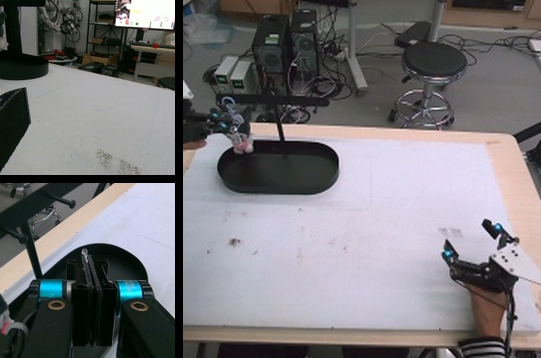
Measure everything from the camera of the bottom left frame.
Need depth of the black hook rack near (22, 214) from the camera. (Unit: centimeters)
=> 20.8 centimeters from the camera.
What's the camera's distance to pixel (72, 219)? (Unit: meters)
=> Roughly 0.516 meters from the viewpoint.
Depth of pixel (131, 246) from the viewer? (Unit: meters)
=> Estimated at 0.423 meters.
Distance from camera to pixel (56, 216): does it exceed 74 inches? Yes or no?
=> No
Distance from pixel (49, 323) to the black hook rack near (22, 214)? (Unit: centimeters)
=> Roughly 17.4 centimeters in a straight line.
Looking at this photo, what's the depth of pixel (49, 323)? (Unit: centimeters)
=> Around 6.2 centimeters.
